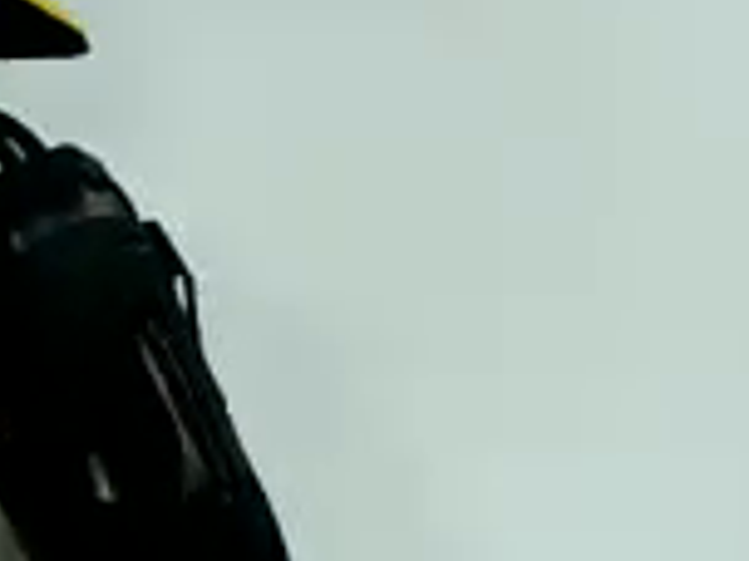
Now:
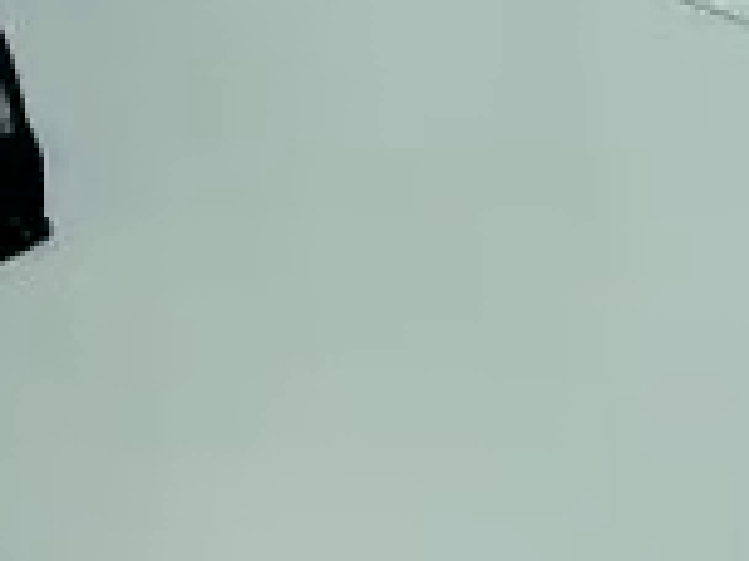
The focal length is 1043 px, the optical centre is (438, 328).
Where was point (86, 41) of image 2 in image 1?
[371, 114]
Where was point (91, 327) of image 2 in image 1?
out of view
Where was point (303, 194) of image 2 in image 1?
out of view
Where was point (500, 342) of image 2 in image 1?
out of view
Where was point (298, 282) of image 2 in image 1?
out of view
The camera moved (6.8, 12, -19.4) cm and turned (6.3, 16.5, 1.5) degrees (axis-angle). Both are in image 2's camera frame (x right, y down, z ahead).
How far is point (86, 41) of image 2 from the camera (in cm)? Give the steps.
Same point in image 1: (371, 114)
Lens distortion: too large to triangulate
Depth by eye: about 51.5 cm
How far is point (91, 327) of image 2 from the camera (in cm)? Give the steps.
Same point in image 1: out of view, so can't triangulate
Depth by eye: about 32.4 cm
